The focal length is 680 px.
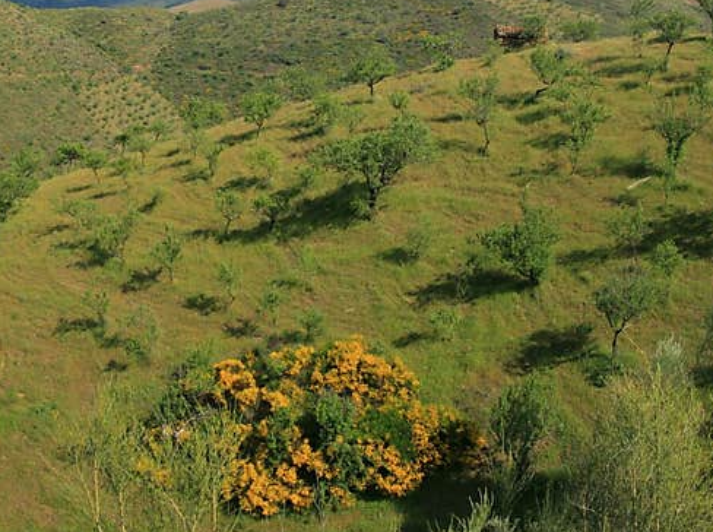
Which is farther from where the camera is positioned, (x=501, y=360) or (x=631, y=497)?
(x=501, y=360)

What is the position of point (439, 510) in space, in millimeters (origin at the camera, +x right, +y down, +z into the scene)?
(2815, 8752, 25655)

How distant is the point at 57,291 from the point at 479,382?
2389 cm

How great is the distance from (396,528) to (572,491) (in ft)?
23.2

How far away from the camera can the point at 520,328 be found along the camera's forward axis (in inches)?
1325

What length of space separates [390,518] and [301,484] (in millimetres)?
3384

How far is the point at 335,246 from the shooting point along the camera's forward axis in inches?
1599

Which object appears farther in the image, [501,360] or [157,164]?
[157,164]

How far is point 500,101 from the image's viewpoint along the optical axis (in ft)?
177

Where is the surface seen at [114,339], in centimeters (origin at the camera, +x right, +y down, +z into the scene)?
(-1248, 383, 3373)

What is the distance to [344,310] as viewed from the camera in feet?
118

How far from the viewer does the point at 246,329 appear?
3444 centimetres

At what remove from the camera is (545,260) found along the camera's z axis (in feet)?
115

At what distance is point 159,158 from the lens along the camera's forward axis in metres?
54.8

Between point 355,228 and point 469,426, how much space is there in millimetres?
16742

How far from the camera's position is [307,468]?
26.3 metres

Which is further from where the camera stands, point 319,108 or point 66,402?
point 319,108

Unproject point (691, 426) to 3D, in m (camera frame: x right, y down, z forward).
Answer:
(6.26, 3.00, 14.22)

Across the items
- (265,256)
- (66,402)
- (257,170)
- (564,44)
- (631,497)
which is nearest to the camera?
(631,497)

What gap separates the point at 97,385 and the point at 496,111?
35161 millimetres

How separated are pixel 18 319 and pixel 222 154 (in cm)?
2213

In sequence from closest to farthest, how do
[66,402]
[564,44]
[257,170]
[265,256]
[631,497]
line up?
[631,497], [66,402], [265,256], [257,170], [564,44]

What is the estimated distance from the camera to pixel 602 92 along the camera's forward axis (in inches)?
2052
